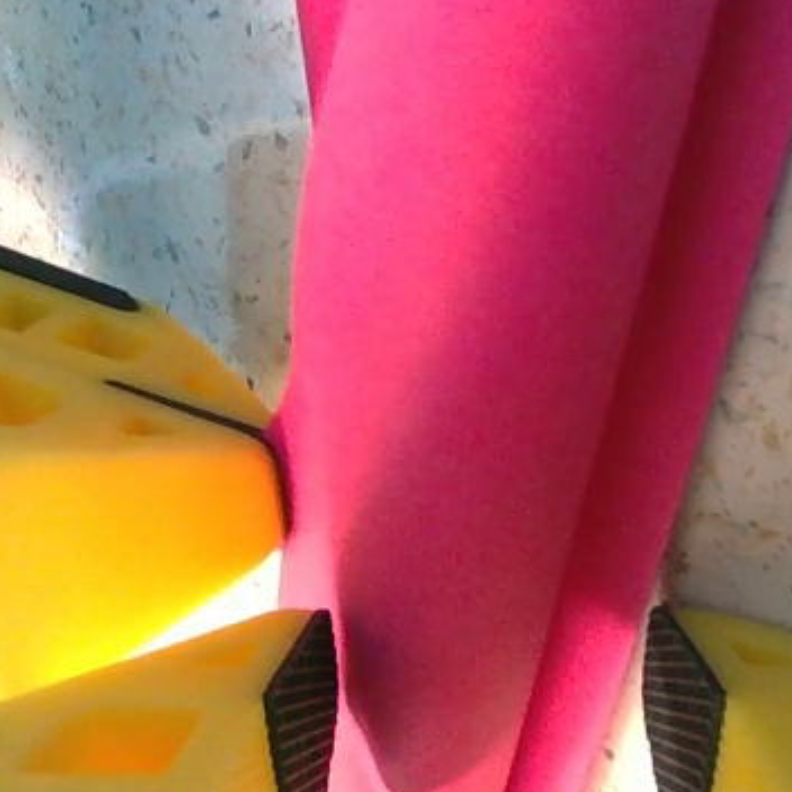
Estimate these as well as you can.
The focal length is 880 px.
Please give the horizontal and the vertical move that line up the jaws with the pink paper at pixel (503, 84). (Unit: cm) Number only. Count right and down as positive.
+0.1, -5.8

